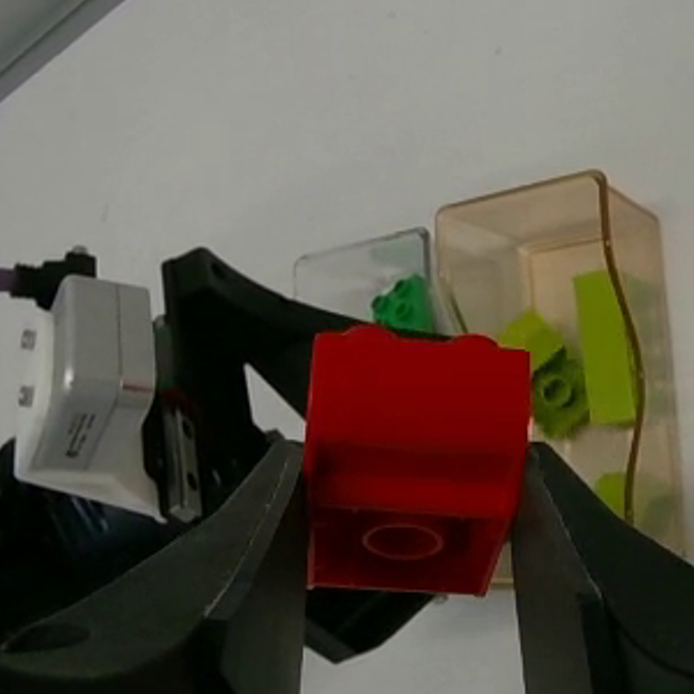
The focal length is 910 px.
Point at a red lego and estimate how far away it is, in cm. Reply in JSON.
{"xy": [415, 440], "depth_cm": 12.9}
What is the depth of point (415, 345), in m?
0.13
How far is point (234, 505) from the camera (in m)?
0.11
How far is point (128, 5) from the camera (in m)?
0.66
